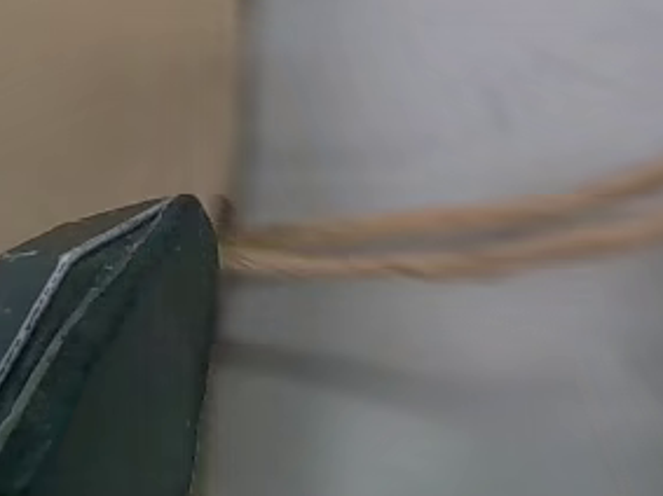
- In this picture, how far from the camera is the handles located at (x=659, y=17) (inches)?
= 4.9
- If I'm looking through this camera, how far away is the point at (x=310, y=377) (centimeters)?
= 12.2
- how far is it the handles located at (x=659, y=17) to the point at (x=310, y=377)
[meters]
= 0.069
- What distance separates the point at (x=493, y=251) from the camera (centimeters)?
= 12.0
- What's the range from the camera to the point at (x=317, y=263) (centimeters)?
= 12.4
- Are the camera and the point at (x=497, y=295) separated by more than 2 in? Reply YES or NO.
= YES.
